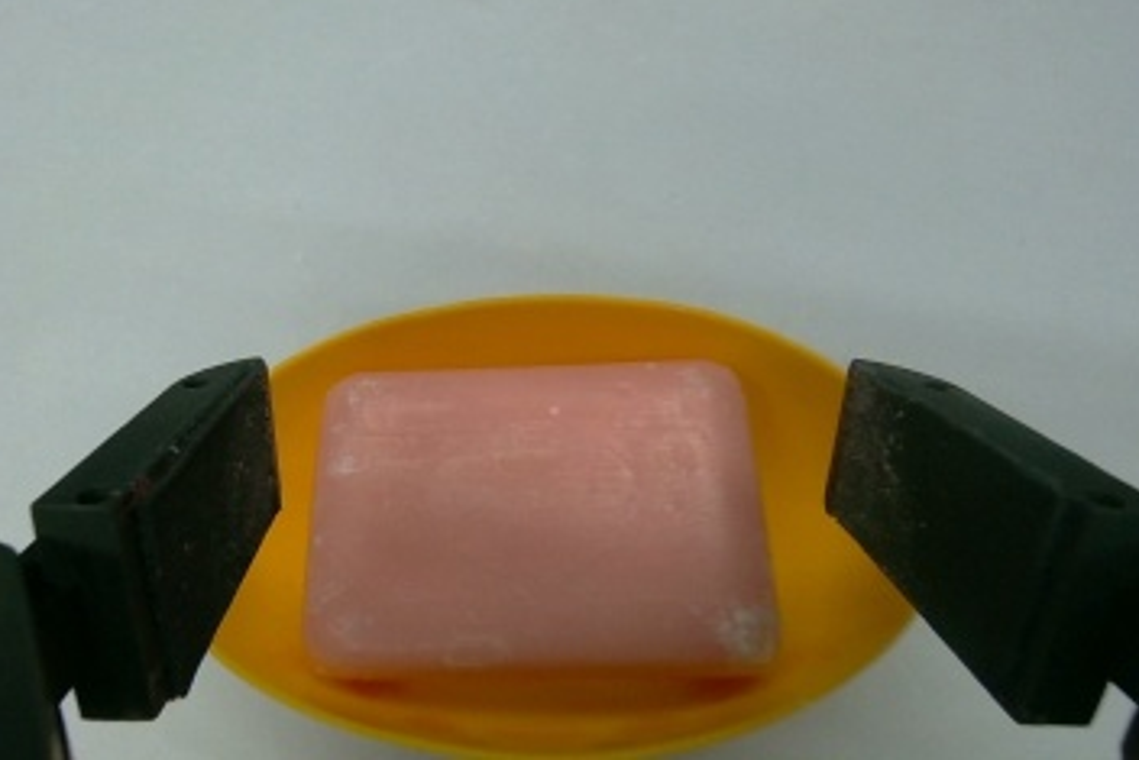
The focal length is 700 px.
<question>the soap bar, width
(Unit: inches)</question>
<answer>~2 in</answer>
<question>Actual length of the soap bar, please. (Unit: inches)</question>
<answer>~3 in</answer>
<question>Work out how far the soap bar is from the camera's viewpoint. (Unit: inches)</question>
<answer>~4 in</answer>
